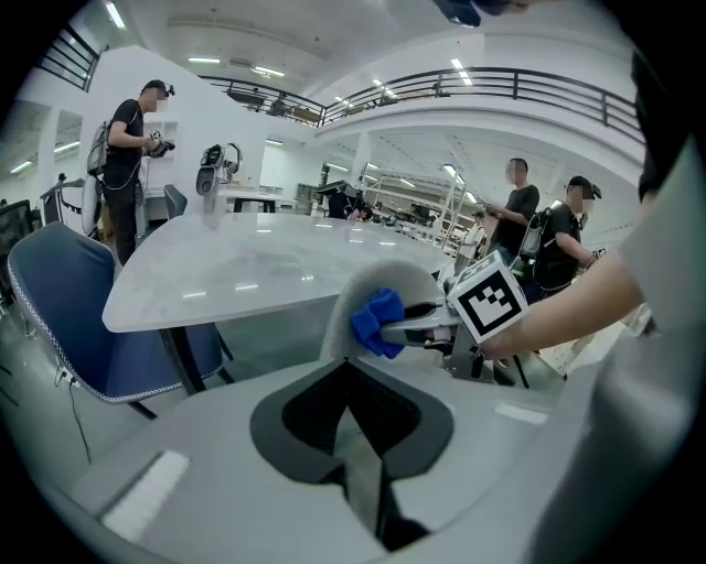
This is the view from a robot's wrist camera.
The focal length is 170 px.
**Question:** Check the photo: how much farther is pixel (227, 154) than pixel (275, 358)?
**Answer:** I'd say 36.8in.

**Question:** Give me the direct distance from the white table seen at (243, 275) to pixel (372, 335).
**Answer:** Approximately 8.2in.

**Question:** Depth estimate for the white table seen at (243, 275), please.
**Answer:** It's 8.8in away.

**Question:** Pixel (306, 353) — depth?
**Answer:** Maybe 36.8in.

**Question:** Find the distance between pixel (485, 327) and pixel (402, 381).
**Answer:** Around 5.3in, point to point.

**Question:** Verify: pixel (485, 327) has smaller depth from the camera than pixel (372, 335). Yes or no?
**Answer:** Yes.

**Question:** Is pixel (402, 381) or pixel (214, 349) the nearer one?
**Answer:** Should be pixel (402, 381).

